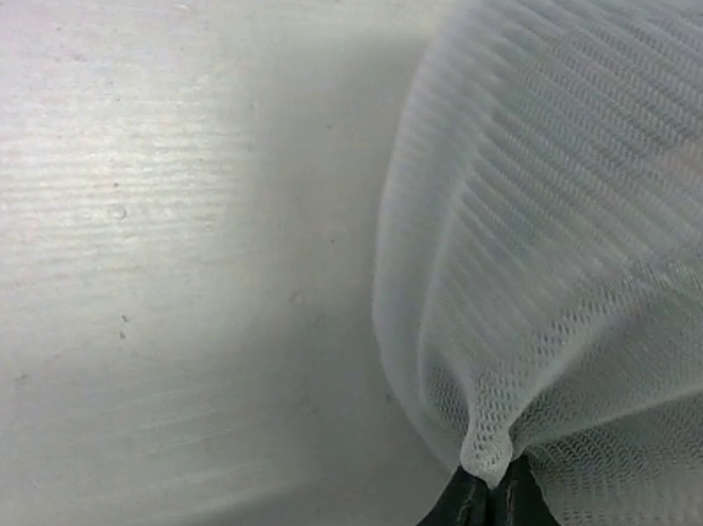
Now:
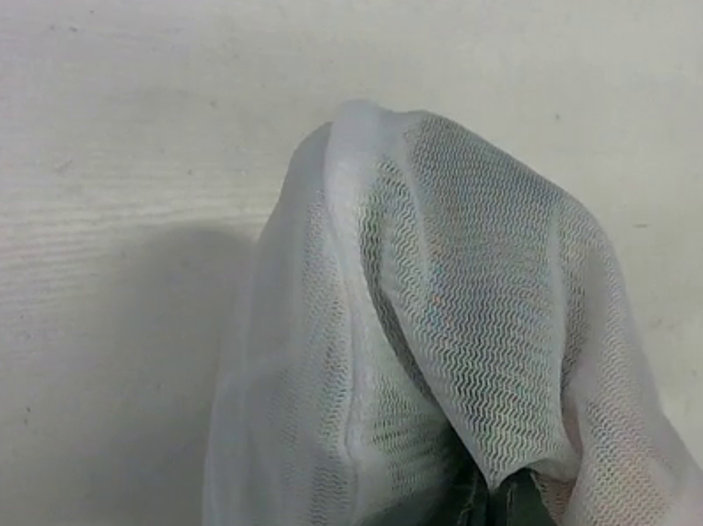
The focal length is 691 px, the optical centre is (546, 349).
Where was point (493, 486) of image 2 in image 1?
on the gripper
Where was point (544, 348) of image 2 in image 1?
moved
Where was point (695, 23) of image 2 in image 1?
out of view
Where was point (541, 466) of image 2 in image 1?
moved
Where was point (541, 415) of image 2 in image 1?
moved
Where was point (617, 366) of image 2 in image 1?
moved
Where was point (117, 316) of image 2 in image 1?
[239, 191]
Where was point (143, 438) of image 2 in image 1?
[271, 365]
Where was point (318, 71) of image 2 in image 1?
out of view
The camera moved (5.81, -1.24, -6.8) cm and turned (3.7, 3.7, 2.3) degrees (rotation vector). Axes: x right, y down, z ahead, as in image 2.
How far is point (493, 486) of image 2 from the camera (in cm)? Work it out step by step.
Same point in image 1: it moves with the camera, so can't triangulate
Estimated depth ~ 11.9 cm
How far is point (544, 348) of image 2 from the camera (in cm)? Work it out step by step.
Same point in image 1: it moved, so can't triangulate
Estimated depth ~ 12.5 cm
